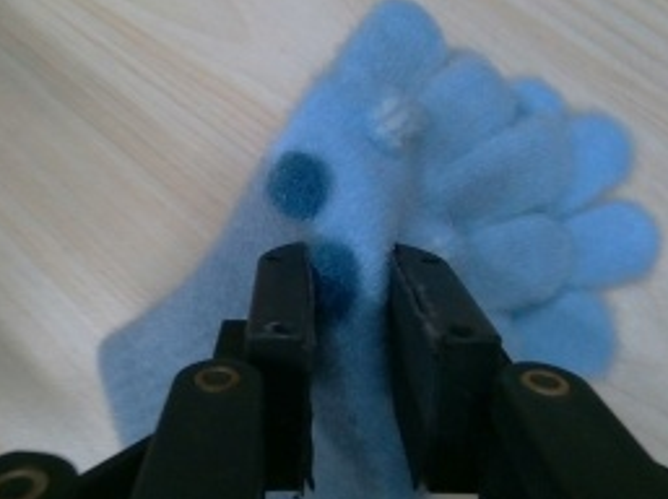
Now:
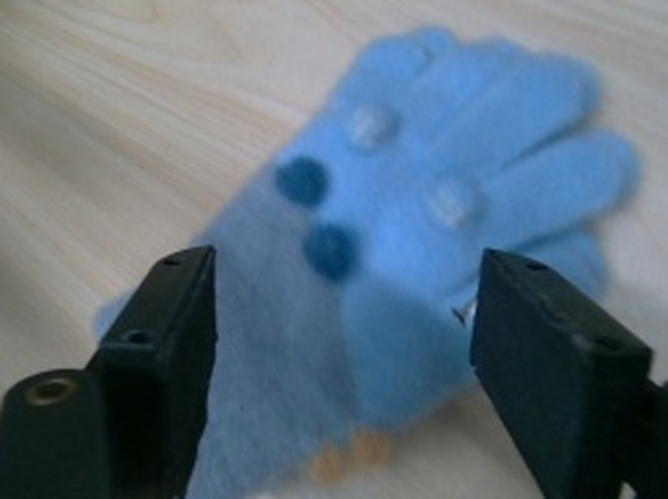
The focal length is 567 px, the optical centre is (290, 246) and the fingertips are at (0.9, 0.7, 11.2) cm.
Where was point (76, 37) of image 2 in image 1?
out of view
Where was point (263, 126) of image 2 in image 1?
[269, 124]
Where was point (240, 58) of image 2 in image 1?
[247, 38]
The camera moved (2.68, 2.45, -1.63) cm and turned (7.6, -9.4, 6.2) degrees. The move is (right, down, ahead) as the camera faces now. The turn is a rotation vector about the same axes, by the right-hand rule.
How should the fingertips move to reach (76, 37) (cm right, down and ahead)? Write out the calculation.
In image 1: out of view, so can't triangulate
Estimated depth ≈ 21.4 cm
Right of the camera = (x − centre x) × depth / focal length = (76 − 290) × 21.4 / 567 = -8.1 cm
Down from the camera = (y − centre y) × depth / focal length = (37 − 246) × 21.4 / 567 = -7.9 cm
From the fingertips = (right, down, depth) − fingertips = (-8.1, -7.9, 21.4) − (0.9, 0.7, 11.2) = (-9.0, -8.6, 10.2) cm
Between the fingers? no
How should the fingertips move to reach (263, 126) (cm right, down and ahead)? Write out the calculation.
In image 1: (269, 124)
Lens distortion: small
With the camera's turn undone = (269, 124) rotated by (-7.6, 9.4, -6.2) degrees = (353, 198)
Shift in x = 353 − 263 = 90 px
Pixels from centre = 353 − 290 = 63 px
Depth = (focal length × move right − pixels from centre × move ahead) / shift = (567 × 2.68 − 63 × (-1.63)) / 90 = (1519.56 − (-102.69)) / 90 = 1622.25 / 90 = 18.0 cm
Right of the camera = (x − centre x) × depth / focal length = (263 − 290) × 18.0 / 567 = -0.9 cm
Down from the camera = (y − centre y) × depth / focal length = (126 − 246) × 18.0 / 567 = -3.8 cm
From the fingertips = (right, down, depth) − fingertips = (-0.9, -3.8, 18.0) − (0.9, 0.7, 11.2) = (-1.8, -4.5, 6.8) cm
Between the fingers? no
